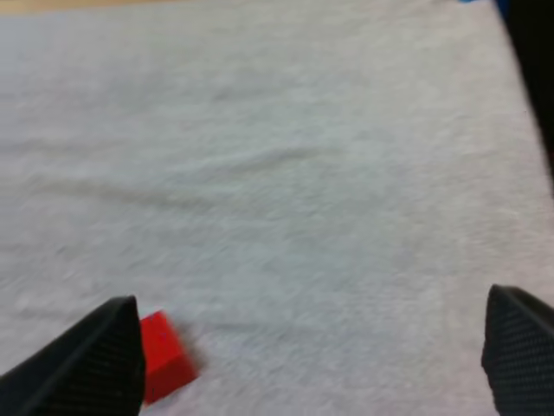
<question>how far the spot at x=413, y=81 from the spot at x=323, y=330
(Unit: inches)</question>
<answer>About 10.6 in.</answer>
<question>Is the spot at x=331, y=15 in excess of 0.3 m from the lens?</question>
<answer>yep</answer>
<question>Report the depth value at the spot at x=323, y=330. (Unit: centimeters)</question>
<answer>Looks like 36.3 cm.</answer>
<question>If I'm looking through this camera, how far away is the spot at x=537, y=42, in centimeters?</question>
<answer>About 83.9 cm from the camera.</answer>
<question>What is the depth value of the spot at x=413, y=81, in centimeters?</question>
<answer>It's roughly 50.6 cm from the lens.</answer>
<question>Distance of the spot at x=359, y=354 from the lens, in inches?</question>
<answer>The camera is 13.7 in from the spot at x=359, y=354.</answer>
